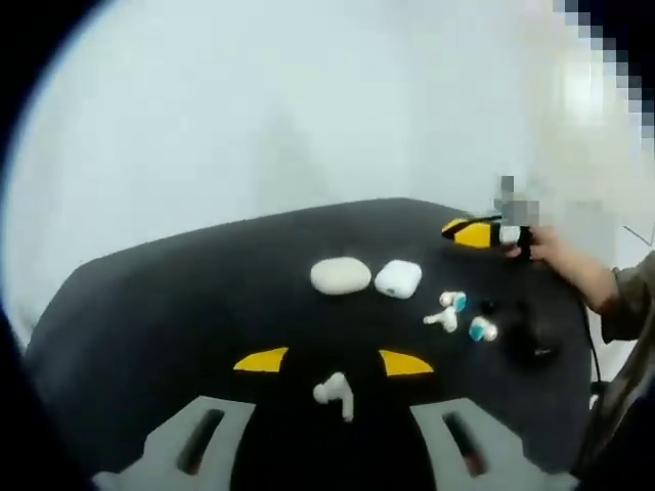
**Question:** Where along the depth axis is the surface at [257, 256], counting from the camera? In m, please.
**Answer:** 0.304

**Question:** What distance is the surface at [197, 122] from the camera at? In m, please.
**Answer:** 0.355

**Question:** Tell me if the surface at [183, 161] is nearer to the camera than 0.6 m. (yes/no)
**Answer:** yes

